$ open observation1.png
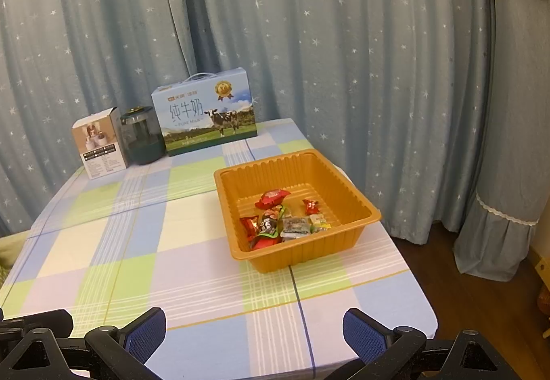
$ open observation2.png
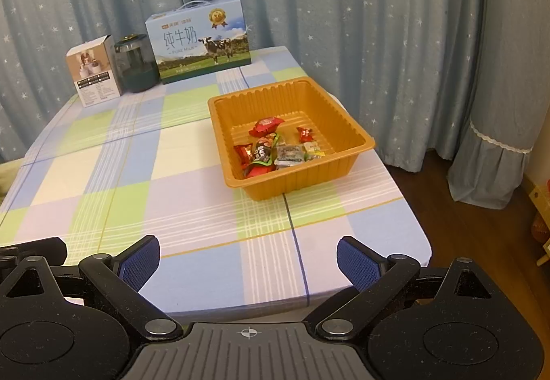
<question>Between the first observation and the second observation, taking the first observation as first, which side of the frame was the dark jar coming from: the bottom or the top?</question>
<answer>the bottom</answer>
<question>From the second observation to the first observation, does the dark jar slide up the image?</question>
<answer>no</answer>
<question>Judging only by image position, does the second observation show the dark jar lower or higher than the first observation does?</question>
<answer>higher</answer>
